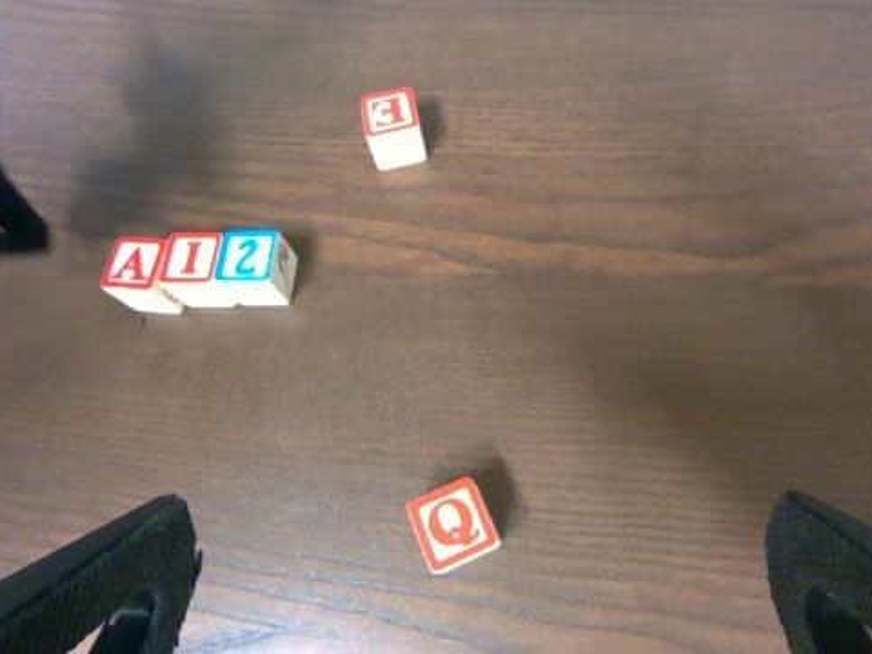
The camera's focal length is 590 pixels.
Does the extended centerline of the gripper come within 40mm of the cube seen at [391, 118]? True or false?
False.
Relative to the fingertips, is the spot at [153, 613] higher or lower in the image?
Lower.
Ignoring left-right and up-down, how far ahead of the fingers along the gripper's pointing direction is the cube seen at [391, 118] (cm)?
27.0cm.
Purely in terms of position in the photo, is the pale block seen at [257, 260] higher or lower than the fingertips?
Higher.
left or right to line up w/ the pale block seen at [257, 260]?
Left.
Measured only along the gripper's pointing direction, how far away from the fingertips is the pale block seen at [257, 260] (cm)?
21.1cm.
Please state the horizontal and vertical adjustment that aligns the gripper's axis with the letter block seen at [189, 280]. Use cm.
Left: 14.4cm; down: 3.2cm.
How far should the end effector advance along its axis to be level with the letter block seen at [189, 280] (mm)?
206mm.
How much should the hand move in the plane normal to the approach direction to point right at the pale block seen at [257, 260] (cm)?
Left: 11.0cm; down: 2.3cm.
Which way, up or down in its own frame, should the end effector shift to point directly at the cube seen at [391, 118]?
Up.
